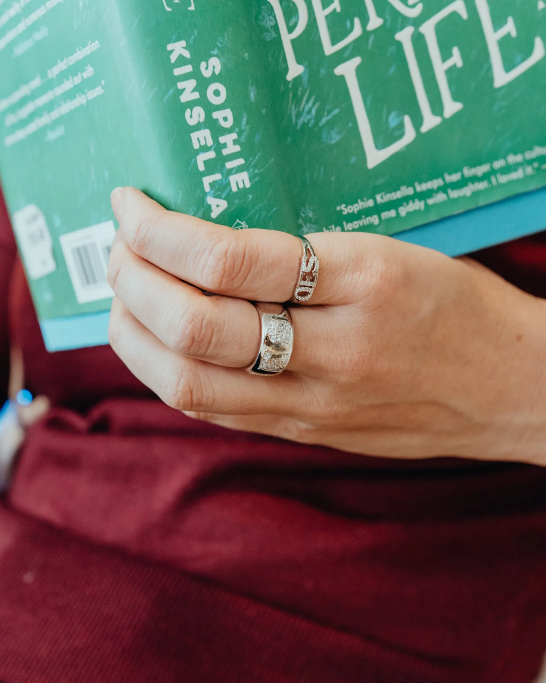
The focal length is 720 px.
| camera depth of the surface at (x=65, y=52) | 205 mm |
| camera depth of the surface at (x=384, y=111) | 208 mm |
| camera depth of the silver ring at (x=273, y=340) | 196 mm |
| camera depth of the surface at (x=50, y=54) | 210 mm |
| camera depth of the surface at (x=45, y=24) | 207 mm |
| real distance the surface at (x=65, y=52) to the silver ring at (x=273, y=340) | 102 mm |
